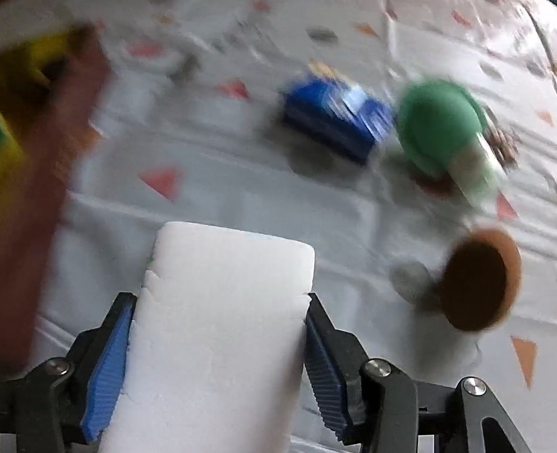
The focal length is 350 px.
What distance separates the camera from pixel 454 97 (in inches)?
8.00

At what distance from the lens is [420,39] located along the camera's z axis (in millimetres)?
328

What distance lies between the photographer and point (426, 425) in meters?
0.072

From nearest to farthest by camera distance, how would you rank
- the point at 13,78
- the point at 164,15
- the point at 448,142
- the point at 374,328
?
1. the point at 374,328
2. the point at 448,142
3. the point at 13,78
4. the point at 164,15

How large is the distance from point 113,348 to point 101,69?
25.4 cm

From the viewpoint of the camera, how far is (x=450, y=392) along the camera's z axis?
0.255 feet

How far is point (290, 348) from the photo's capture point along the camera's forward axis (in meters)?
0.102

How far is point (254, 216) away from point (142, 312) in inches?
4.18

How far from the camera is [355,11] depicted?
35.1 cm

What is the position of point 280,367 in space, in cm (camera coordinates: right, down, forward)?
(0.2, 4.3, 9.8)

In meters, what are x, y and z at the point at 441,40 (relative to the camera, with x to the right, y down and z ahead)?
(0.205, -0.212, 0.333)

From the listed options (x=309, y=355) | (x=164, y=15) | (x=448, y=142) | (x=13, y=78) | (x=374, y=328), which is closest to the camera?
(x=309, y=355)

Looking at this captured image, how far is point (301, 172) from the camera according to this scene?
0.707ft

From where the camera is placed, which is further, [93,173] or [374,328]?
[93,173]

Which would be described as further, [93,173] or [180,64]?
[180,64]

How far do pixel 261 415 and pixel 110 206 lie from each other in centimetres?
15.5

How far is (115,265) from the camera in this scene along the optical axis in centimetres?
17.2

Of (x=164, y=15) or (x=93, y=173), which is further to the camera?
(x=164, y=15)

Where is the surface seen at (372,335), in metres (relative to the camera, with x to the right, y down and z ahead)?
(0.050, 0.055, 0.167)

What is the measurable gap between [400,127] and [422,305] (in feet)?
0.373

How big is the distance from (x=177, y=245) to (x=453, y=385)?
159 millimetres

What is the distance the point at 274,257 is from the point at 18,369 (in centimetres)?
14.5

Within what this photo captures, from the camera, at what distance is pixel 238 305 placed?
4.15 inches
